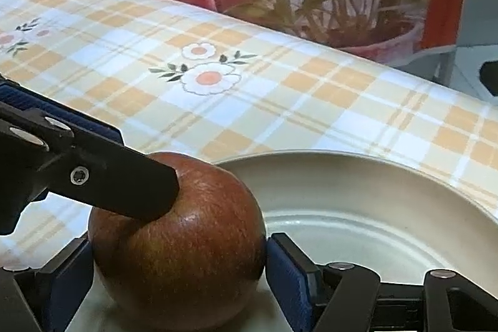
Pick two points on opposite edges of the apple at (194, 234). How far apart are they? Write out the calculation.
Physical size ≈ 5.3 cm
Opposite edges: (119, 306), (245, 186)
Apparent size = sqrt((245 - 119)^2 + (306 - 186)^2) = 174 px
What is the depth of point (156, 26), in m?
0.384
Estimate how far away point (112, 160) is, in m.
0.115
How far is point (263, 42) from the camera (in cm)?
34.5
